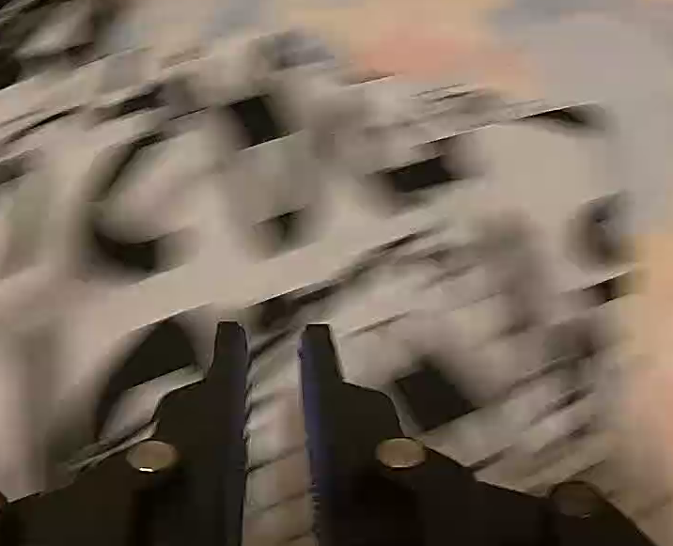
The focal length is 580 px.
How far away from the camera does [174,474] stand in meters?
0.080

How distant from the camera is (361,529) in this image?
7.6cm

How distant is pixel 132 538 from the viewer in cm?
6.6

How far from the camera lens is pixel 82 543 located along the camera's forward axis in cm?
6.4

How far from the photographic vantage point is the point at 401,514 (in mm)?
79

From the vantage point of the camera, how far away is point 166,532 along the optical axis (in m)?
0.072

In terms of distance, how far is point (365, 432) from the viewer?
0.093 metres

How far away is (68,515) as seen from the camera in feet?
0.227
